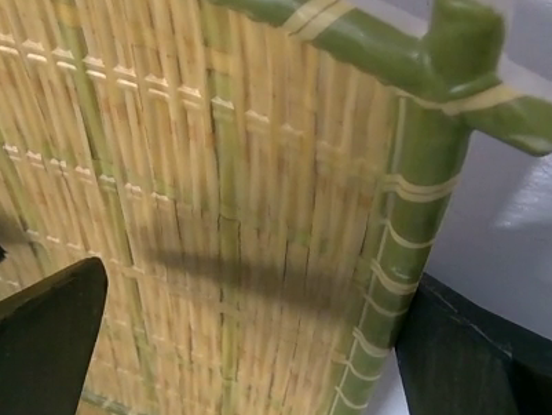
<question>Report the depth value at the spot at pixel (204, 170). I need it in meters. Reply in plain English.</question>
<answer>About 0.140 metres.</answer>
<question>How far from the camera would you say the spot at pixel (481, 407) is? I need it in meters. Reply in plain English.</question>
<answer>0.086 metres.</answer>
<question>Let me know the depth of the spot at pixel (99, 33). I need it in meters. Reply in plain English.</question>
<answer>I'd say 0.126 metres.</answer>
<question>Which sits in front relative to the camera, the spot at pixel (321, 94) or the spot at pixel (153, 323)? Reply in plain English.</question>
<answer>That's the spot at pixel (321, 94).</answer>
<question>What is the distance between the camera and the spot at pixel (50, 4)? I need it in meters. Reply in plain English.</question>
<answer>I'd estimate 0.125 metres.</answer>
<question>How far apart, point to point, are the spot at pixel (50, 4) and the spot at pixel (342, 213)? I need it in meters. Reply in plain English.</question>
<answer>I get 0.084 metres.</answer>
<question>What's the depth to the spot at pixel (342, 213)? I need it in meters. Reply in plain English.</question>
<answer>The spot at pixel (342, 213) sits about 0.128 metres away.</answer>
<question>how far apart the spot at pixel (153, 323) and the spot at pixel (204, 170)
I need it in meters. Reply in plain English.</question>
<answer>They're about 0.076 metres apart.</answer>
